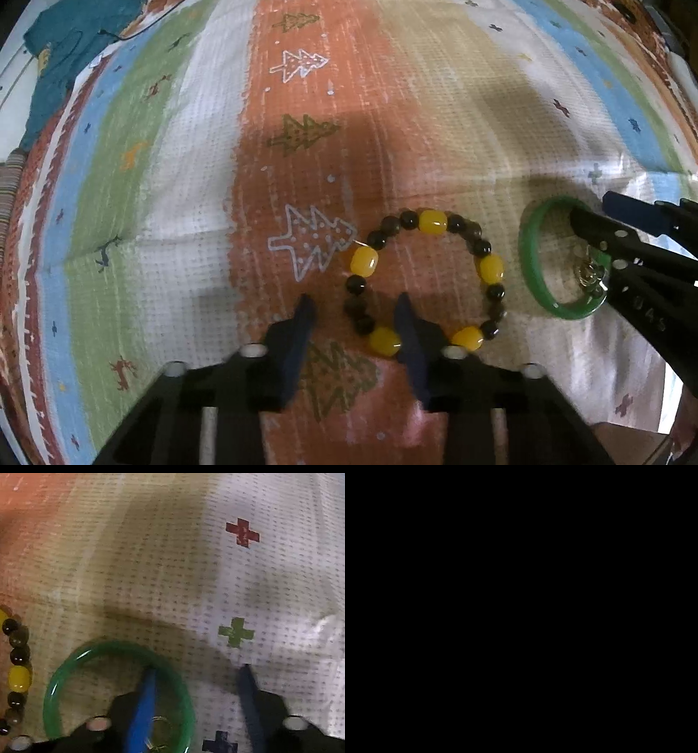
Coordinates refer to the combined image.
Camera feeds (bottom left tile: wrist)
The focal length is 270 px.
> Is it more than 30 centimetres from the camera to the point at (x=190, y=556)?
No
> Estimate the distance from the camera to the point at (x=149, y=599). (in cm) Spell it out.
Thirteen centimetres
> i need the depth for the point at (x=246, y=641)
(in cm) Spell it out.
Twelve centimetres
> From where this photo was taken, how far away is the point at (x=42, y=480)? (in cm) Spell it out.
Sixteen centimetres
> For this image, determine the depth of the point at (x=133, y=527). (in cm) Spell it out.
Fourteen centimetres
> Distance of the point at (x=0, y=568) from the lens? (in cm) Spell it out.
Fourteen centimetres
> Depth estimate for the point at (x=316, y=548), please. (in cm) Spell it out.
Fourteen centimetres
> Not the pixel distance, the real one: how far is the point at (x=0, y=568) from the point at (x=149, y=599)? (in cm) Spell it out.
Ten centimetres
